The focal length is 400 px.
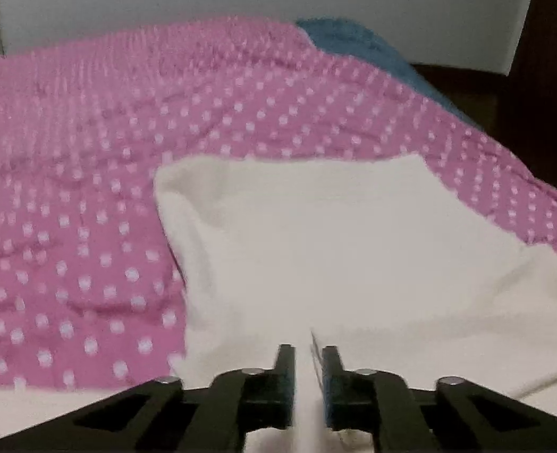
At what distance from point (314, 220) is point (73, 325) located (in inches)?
7.87

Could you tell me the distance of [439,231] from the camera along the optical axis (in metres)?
0.317

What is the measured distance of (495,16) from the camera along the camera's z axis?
85.29 inches

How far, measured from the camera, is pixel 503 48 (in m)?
2.360

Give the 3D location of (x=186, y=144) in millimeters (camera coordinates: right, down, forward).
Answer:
(-90, -80, 374)

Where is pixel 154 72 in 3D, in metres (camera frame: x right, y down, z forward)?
(-0.250, -0.312, 0.726)

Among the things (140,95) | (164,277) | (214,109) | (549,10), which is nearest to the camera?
(164,277)

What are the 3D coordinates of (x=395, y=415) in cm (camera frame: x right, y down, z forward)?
(2.5, 4.0, 7.5)

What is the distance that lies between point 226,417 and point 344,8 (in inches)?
92.98

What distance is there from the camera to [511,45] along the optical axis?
7.708ft

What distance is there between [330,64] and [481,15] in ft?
7.462

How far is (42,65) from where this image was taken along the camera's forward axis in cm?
78.4

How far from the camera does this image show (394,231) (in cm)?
31.5

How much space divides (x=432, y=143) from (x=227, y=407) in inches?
17.80

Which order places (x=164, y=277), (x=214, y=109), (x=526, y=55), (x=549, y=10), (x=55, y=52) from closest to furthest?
(x=164, y=277) → (x=214, y=109) → (x=55, y=52) → (x=549, y=10) → (x=526, y=55)

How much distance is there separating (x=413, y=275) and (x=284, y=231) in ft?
0.341

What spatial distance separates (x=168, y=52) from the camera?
0.804m

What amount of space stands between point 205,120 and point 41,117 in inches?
10.99

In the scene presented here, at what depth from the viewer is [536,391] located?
169 millimetres

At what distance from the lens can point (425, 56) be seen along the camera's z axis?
7.660 ft

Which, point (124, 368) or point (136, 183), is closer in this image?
point (124, 368)

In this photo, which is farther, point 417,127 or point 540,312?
point 417,127
